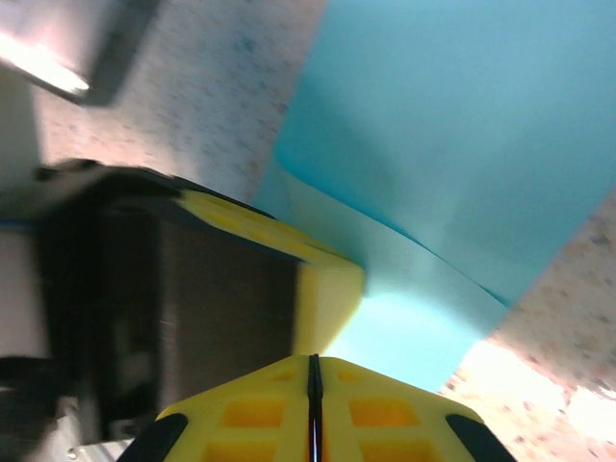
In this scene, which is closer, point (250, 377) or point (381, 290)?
point (250, 377)

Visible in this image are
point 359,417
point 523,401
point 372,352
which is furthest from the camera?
point 372,352

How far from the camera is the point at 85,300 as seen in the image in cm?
8.1

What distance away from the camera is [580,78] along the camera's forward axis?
86 millimetres

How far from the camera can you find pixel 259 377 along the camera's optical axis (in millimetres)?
76

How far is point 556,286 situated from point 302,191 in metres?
0.083

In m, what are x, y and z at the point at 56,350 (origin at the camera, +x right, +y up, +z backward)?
(-0.045, -0.020, -0.066)

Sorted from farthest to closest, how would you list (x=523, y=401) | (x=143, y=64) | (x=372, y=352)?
(x=143, y=64) → (x=372, y=352) → (x=523, y=401)

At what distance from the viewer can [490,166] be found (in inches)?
3.94

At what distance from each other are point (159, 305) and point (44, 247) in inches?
1.23

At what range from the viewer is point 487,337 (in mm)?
108

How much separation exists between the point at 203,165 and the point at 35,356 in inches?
4.63

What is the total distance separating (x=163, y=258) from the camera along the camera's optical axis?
8.4cm

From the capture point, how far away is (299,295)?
9.4cm

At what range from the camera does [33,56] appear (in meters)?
0.072

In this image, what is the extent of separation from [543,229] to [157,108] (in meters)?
0.169

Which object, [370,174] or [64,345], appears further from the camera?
[370,174]

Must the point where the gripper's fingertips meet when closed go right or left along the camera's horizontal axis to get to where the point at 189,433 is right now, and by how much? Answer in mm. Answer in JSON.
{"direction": "left", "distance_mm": 20}

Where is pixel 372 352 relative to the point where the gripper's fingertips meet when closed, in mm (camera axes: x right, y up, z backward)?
(21, -6, -38)

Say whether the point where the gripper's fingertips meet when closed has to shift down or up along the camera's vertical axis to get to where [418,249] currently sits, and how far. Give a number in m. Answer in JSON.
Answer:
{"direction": "up", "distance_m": 0.030}

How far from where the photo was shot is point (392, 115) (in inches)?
4.47

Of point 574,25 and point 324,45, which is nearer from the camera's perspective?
point 574,25

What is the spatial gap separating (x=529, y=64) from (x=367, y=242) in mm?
66

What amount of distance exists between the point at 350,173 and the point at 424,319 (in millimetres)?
52

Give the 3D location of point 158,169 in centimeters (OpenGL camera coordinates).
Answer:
(-7.5, 3.2, -18.7)

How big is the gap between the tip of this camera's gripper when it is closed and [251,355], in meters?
0.017

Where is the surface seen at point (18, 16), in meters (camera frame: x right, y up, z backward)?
(-0.054, 0.041, -0.070)
